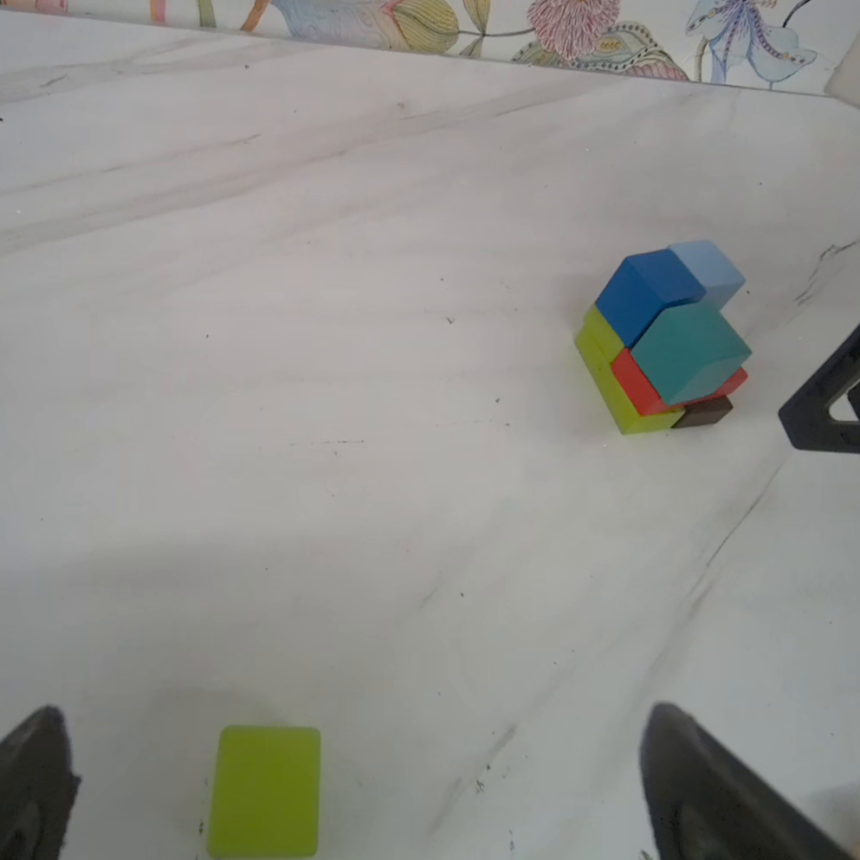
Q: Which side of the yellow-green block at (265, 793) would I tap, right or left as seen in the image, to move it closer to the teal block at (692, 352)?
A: left
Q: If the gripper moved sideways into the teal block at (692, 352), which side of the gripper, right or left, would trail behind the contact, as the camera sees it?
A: left
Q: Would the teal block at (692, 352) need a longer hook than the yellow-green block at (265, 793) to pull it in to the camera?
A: yes
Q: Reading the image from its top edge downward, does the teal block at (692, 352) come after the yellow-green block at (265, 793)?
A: no
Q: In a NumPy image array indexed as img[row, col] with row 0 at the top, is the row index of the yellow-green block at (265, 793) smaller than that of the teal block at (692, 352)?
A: no
